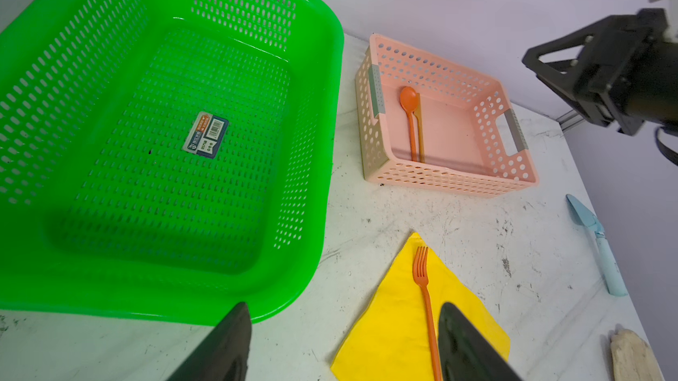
Which ways, and how much each, should the gripper shift so its fingertips land on the napkin at x=390, y=336, in cm? right by 5.3 cm, down by 22.7 cm and forward by 14.0 cm
Where along the depth axis is the fork at x=426, y=294, counting from the camera, in cm? ~36.2 cm
Does the fork at x=426, y=294 appear on the right-hand side relative to the gripper? Reply YES or NO. YES
